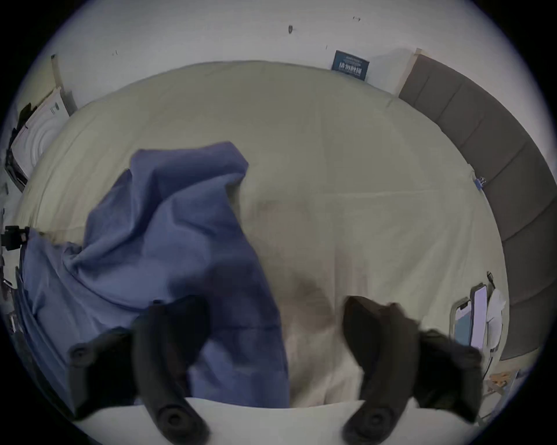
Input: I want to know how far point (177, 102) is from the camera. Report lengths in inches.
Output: 8.5in
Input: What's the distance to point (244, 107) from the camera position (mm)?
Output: 208mm
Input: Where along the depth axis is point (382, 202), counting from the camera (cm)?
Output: 14.9cm
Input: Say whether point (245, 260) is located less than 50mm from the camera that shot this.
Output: No
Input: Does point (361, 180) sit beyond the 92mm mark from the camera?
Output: Yes
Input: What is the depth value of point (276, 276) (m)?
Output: 0.108m
